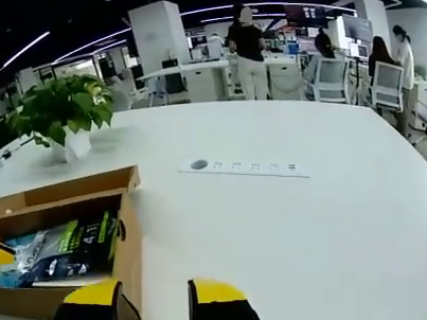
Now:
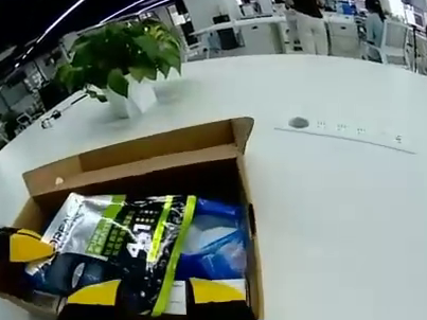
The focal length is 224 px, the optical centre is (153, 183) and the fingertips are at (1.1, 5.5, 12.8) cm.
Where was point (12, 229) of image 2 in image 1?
out of view
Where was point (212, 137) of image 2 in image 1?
[122, 180]
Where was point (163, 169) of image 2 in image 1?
[76, 202]
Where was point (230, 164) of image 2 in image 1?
[118, 199]
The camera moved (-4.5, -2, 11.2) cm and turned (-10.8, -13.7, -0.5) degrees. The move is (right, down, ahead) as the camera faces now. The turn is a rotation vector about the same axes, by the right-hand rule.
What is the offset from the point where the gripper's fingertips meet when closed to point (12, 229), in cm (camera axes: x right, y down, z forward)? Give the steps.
Match in image 1: out of view, so can't triangulate
Depth by eye ≈ 21.2 cm
Right of the camera ≈ -15.9 cm
Down from the camera ≈ 5.2 cm
From the fingertips = (right, down, depth) - fingertips = (-15.9, 5.2, 21.2) - (1.1, 5.5, 12.8) = (-17.0, -0.3, 8.4) cm
Between the fingers? no
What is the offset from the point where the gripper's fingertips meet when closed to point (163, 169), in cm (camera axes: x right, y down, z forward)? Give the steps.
Match in image 1: (76, 202)
Lens distortion: too large to triangulate
Depth by eye ≈ 22.2 cm
Right of the camera = (x - centre x) * depth / focal length = (163 - 153) * 22.2 / 224 = 1.0 cm
Down from the camera = (y - centre y) * depth / focal length = (169 - 183) * 22.2 / 224 = -1.4 cm
From the fingertips = (right, down, depth) - fingertips = (1.0, -1.4, 22.2) - (1.1, 5.5, 12.8) = (-0.1, -6.9, 9.4) cm
Between the fingers? no
